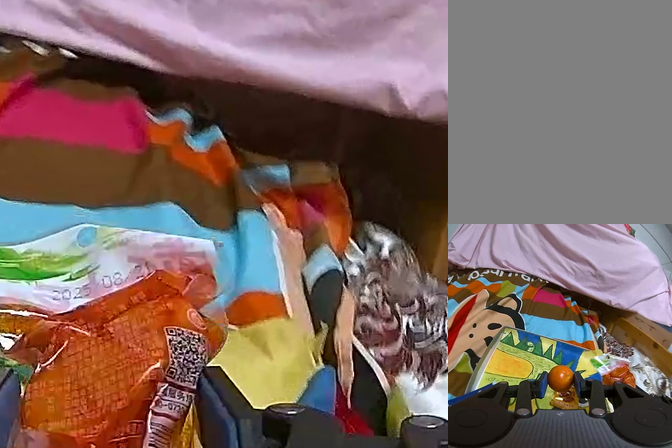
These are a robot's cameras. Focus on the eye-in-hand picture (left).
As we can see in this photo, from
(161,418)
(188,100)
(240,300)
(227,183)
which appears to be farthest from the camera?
(188,100)

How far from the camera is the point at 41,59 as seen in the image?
59.2 cm

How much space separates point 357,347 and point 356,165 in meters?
0.43

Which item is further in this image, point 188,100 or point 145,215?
point 188,100

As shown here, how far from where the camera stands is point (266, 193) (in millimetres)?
602

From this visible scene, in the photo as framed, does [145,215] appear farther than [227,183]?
No

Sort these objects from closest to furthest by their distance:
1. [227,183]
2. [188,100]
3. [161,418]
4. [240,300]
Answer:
[161,418]
[240,300]
[227,183]
[188,100]

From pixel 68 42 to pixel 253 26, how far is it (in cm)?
18.5

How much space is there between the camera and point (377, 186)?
0.79m

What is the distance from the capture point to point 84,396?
0.435ft

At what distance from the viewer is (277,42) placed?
605 millimetres

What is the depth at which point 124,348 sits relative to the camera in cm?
14.1

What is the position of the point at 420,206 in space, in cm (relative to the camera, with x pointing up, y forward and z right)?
(2.0, 72.7, 23.2)

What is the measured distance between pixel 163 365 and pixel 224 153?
0.47 m

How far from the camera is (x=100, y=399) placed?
133 mm

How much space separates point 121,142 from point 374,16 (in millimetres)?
275

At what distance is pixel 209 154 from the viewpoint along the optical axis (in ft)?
1.98

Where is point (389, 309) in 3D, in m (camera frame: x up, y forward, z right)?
(-0.066, 0.490, 0.132)

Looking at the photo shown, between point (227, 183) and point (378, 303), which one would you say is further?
point (227, 183)

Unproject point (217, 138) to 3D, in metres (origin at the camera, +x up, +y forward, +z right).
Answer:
(0.082, 0.617, -0.005)

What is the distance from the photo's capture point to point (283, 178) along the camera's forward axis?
0.63m

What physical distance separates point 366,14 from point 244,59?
130 millimetres

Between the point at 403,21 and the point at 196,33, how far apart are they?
8.08 inches
